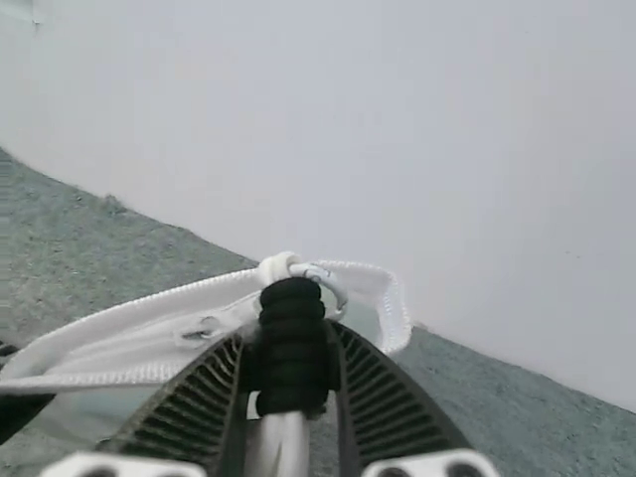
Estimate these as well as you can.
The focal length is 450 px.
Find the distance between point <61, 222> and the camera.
about 50.9 cm
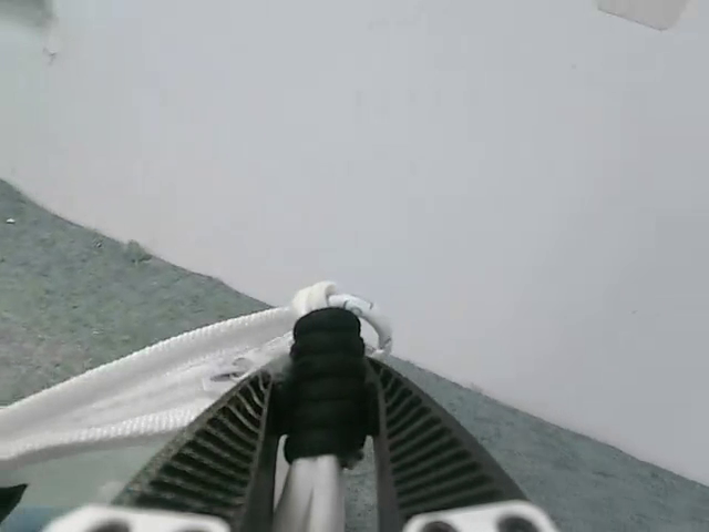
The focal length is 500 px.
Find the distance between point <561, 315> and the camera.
about 41.9 cm
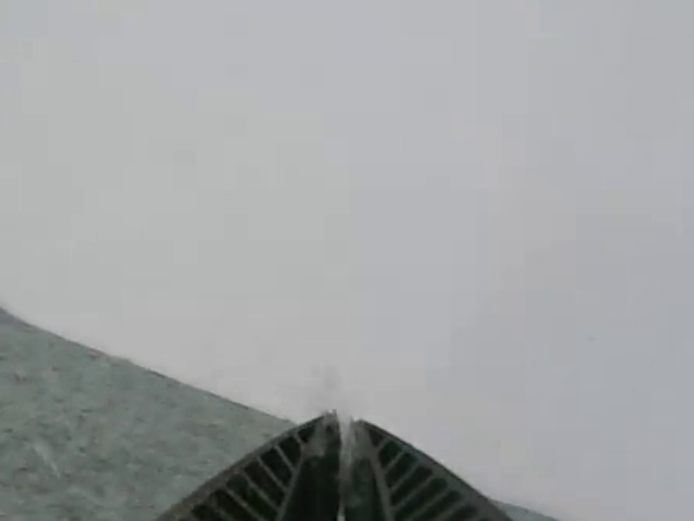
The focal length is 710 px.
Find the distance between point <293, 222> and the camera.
about 44.7 cm
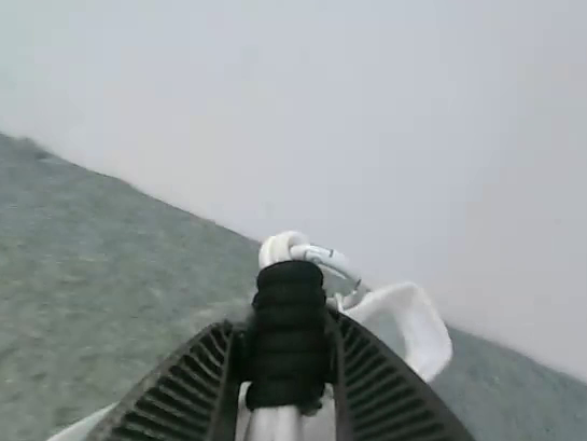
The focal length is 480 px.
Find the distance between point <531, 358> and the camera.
about 41.8 cm
